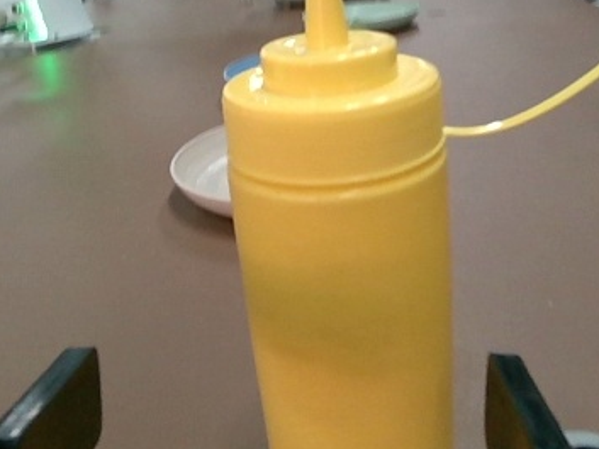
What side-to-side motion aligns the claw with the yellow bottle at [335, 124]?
right 9 millimetres
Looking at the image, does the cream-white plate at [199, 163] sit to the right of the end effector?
no
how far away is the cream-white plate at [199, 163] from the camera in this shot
536 millimetres
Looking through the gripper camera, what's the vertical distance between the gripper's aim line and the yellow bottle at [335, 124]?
up 61 millimetres
